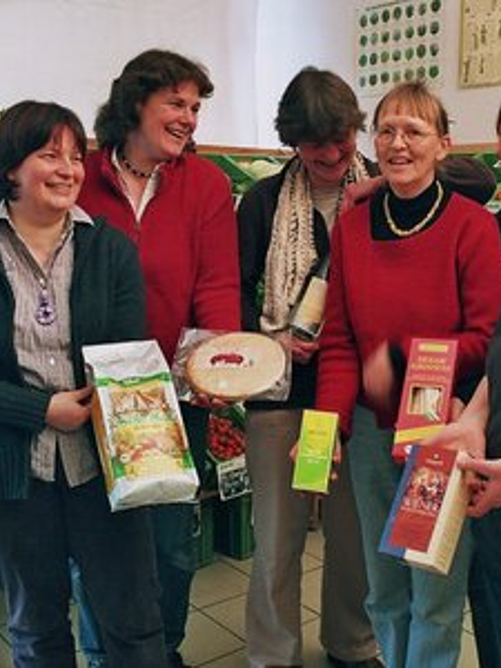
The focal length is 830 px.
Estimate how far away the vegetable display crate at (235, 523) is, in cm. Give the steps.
Endpoints: (236, 497), (238, 560)
Physical size ≈ 25.9 cm
Size in the image = sqrt((238 - 236)^2 + (560 - 497)^2) = 63 px
Distance = focal length * physical size / size in the image = 830 * 25.9 / 63 = 341.2 cm
